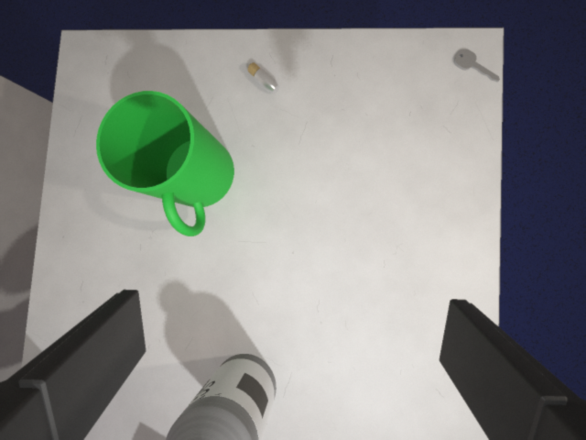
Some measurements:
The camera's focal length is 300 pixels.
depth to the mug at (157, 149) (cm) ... 32.5
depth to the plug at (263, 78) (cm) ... 33.8
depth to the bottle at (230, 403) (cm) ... 23.4
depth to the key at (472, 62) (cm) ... 32.9
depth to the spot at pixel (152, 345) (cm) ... 34.3
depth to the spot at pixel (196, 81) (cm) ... 36.1
